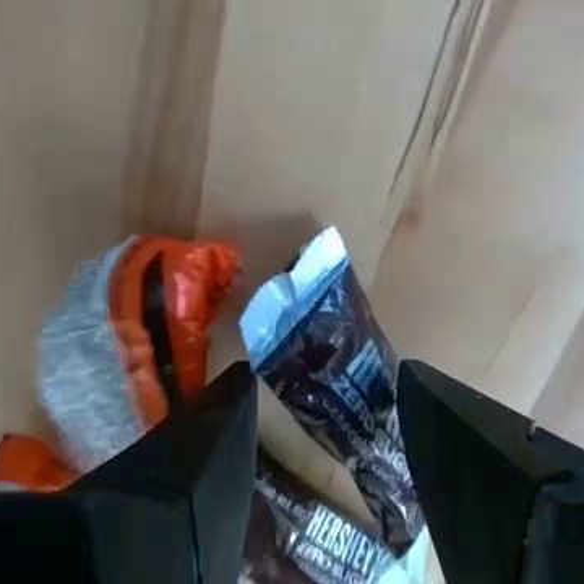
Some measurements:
[request] Rotating the image by a full turn, which half holds the orange-red candy seen at (133,331), right or left?
[reply] left
[request] Suppose each object is pasted where the other one was. Is the dark brown candy seen at (326,360) now to the left or right of the orange-red candy seen at (133,331)?
[reply] left
